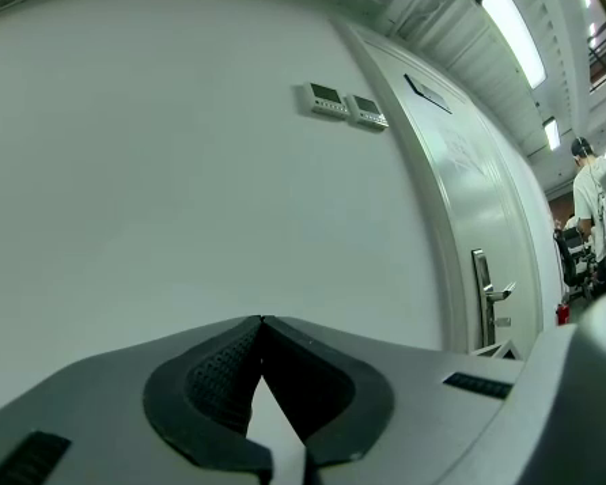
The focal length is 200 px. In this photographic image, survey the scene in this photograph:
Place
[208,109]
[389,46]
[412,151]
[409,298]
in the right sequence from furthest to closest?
[389,46] → [412,151] → [409,298] → [208,109]

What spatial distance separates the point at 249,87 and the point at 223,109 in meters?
0.087

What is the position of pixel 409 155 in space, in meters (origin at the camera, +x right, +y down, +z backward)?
(0.272, -0.207, -0.471)

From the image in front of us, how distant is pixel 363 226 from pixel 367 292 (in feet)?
0.345

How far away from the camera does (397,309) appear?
0.332 metres

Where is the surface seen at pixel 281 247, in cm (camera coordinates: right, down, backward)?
(-2.7, 0.7, -26.8)

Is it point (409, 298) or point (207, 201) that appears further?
point (409, 298)

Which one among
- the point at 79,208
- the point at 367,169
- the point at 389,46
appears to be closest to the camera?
the point at 79,208

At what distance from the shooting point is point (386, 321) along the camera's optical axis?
1.041ft

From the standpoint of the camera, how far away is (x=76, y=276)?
0.149 metres

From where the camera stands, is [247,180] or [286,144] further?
[286,144]

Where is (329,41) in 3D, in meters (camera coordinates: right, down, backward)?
(0.125, -0.669, -0.513)

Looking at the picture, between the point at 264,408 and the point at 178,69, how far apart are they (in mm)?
556

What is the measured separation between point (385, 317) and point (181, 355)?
0.315m

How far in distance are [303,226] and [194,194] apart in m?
0.154

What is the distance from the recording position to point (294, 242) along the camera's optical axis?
277 mm

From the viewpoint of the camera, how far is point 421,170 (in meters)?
0.455

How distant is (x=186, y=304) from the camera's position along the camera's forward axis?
0.203 m

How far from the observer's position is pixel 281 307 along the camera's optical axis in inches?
9.87

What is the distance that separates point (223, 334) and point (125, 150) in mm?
288

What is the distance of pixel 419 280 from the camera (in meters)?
0.373

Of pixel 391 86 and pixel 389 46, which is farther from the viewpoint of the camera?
pixel 389 46

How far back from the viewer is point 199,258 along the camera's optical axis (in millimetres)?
219
